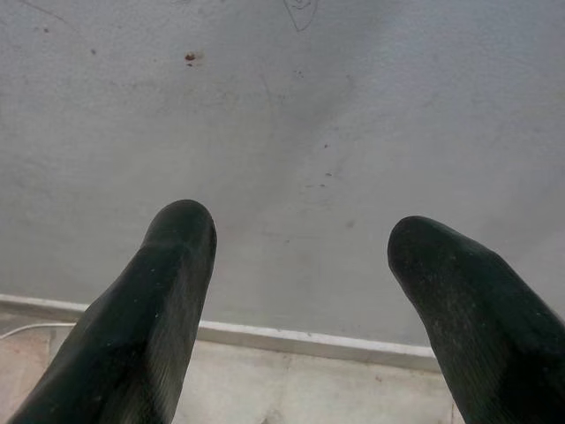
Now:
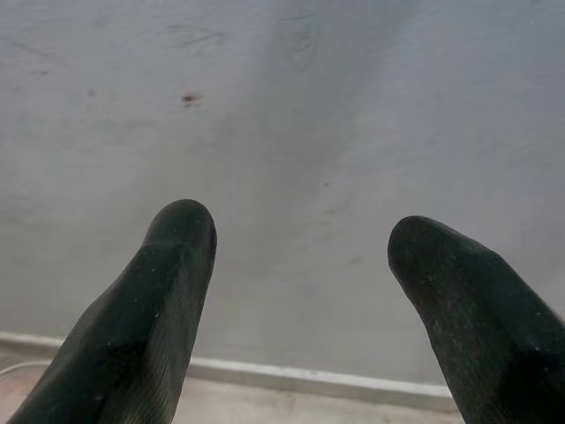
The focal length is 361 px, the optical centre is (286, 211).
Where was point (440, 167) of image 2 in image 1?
[435, 130]
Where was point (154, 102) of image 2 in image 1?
[157, 61]
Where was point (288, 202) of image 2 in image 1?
[287, 164]
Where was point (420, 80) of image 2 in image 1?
[418, 41]
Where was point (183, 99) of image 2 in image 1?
[185, 58]
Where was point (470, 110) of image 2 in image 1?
[466, 72]
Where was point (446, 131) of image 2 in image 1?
[442, 93]
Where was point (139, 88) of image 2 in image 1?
[142, 47]
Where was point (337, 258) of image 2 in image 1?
[334, 221]
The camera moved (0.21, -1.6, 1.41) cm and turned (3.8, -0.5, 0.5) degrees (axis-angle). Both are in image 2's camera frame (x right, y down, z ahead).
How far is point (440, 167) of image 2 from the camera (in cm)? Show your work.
Same point in image 1: (435, 130)
Lens distortion: small
With the camera's turn undone = (435, 130) rotated by (-3.8, 0.5, -0.5) degrees = (436, 153)
Disparity in y = 153 − 167 = -14 px
Pixels from centre = 153 − 211 = -58 px
Depth = (focal length × move down − pixels from centre × move ahead) ÷ disparity = (361 × (-1.6) − (-58) × 1.41) ÷ (-14) = (-577.6 − (-81.78)) ÷ (-14) = -495.82 ÷ (-14) = 35.4 cm
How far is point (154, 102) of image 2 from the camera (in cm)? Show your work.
Same point in image 1: (157, 61)
Lens distortion: small
With the camera's turn undone = (157, 61) rotated by (-3.8, 0.5, -0.5) degrees = (162, 90)
Disparity in y = 90 − 102 = -12 px
Pixels from centre = 90 − 211 = -121 px
Depth = (focal length × move down − pixels from centre × move ahead) ÷ disparity = (361 × (-1.6) − (-121) × 1.41) ÷ (-12) = (-577.6 − (-170.61)) ÷ (-12) = -406.99 ÷ (-12) = 33.9 cm
